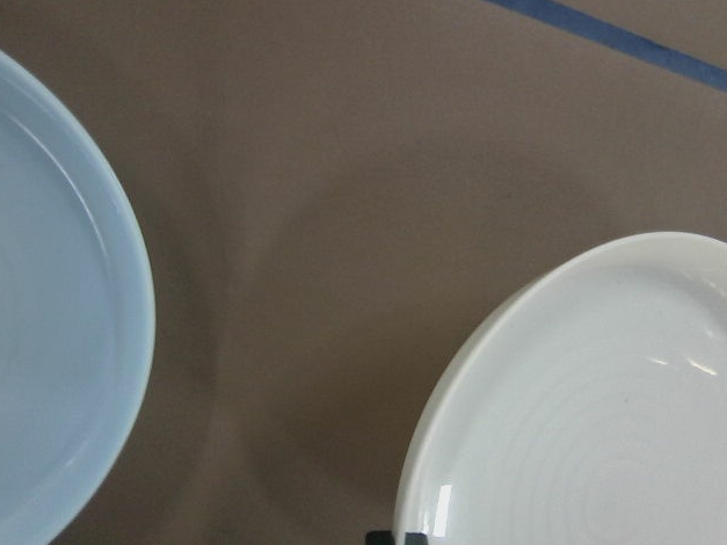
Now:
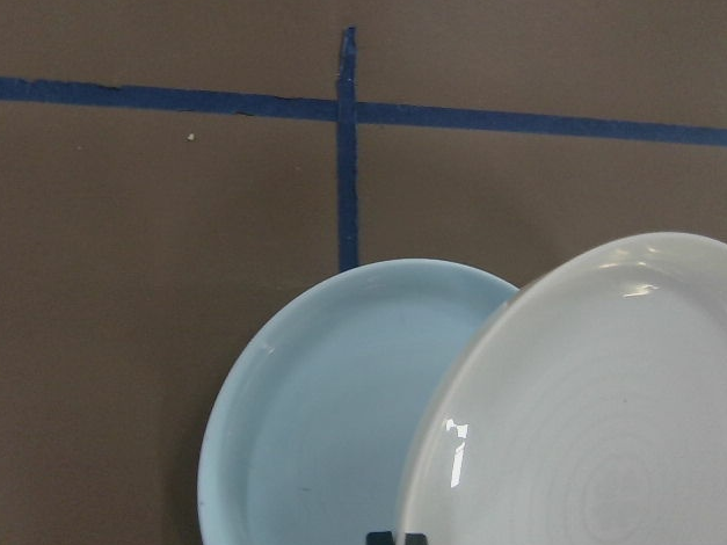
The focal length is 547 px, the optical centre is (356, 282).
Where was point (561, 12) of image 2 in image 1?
out of view
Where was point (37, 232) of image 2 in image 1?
out of view
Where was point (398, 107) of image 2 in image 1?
out of view
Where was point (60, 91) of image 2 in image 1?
out of view
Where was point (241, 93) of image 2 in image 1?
out of view
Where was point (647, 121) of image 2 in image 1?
out of view
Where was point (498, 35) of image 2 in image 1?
out of view
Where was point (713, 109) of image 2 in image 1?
out of view
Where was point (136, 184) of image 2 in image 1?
out of view
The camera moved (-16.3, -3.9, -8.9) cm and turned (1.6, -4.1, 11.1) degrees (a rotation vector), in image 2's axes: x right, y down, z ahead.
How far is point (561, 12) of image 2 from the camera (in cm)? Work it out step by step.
Same point in image 1: out of view, so can't triangulate
Estimated depth: about 27.2 cm
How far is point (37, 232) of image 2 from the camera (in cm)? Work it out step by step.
Same point in image 1: out of view, so can't triangulate
Estimated depth: about 22.1 cm
